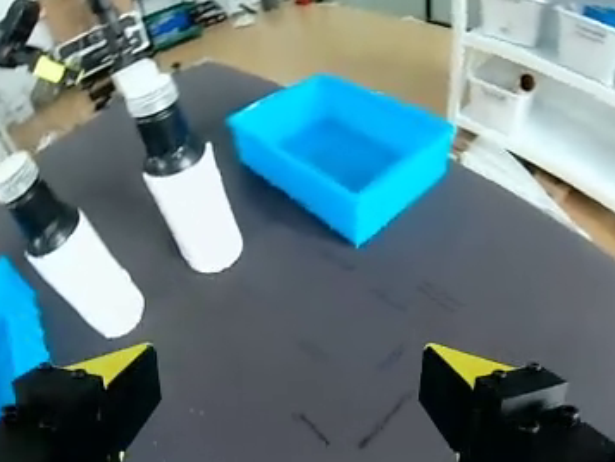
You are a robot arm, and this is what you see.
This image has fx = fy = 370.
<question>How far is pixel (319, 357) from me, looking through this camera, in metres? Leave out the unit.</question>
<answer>0.297</answer>
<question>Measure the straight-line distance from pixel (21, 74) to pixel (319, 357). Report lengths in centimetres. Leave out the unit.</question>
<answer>423.2</answer>
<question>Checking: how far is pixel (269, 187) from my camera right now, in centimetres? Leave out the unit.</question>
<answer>45.5</answer>
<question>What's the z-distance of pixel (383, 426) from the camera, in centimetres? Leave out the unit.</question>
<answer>24.8</answer>
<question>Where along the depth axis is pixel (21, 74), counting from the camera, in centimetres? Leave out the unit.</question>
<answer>269.3</answer>
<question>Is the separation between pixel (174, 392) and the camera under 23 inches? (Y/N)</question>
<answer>Y</answer>
